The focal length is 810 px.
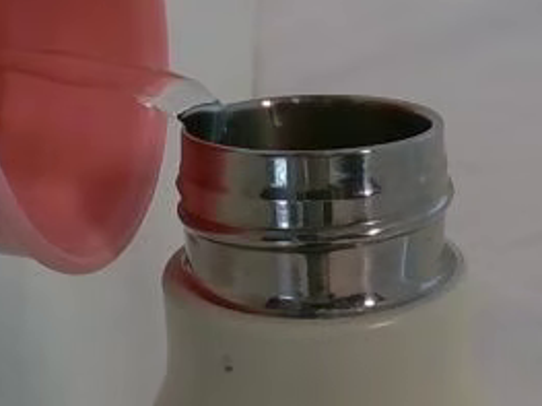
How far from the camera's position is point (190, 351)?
4.79 inches

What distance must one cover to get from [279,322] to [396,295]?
0.02 m

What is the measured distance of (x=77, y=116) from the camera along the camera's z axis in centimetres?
15.2

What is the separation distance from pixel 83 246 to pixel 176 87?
4.3cm

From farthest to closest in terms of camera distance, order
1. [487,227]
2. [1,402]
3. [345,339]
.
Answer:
[487,227] > [1,402] > [345,339]

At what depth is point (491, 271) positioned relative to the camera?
0.49 m

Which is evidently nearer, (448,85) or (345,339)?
(345,339)

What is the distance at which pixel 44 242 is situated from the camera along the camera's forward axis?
10.9cm

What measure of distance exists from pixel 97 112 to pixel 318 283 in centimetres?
6.1

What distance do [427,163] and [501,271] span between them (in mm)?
390

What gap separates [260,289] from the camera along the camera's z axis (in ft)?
0.38

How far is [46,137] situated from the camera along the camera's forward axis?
15.2 cm

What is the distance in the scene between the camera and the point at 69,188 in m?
0.14

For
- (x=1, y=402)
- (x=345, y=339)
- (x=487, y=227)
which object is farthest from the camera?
(x=487, y=227)

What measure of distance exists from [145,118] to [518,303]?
0.38 metres

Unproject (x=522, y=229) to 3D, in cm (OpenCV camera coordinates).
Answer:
(15.2, 1.7, 49.0)

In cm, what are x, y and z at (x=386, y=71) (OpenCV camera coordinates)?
(7.4, -8.3, 53.3)

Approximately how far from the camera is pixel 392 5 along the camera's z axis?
542 millimetres

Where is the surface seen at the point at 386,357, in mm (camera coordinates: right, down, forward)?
(17, 22, 114)

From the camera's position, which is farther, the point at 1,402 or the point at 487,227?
the point at 487,227

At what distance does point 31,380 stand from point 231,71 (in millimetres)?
286

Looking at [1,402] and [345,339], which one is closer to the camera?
[345,339]

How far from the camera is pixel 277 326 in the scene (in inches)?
4.46
